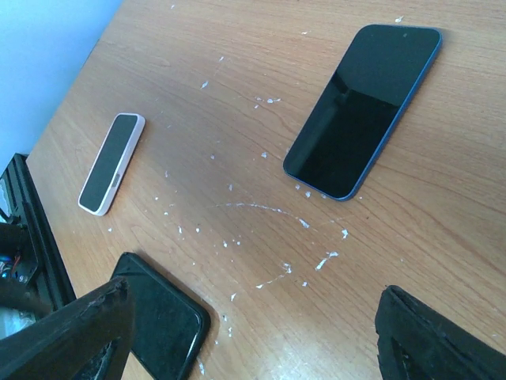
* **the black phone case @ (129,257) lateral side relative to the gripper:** Left.
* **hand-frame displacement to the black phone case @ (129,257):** Left 0.143 m; down 0.156 m; forward 0.199 m.
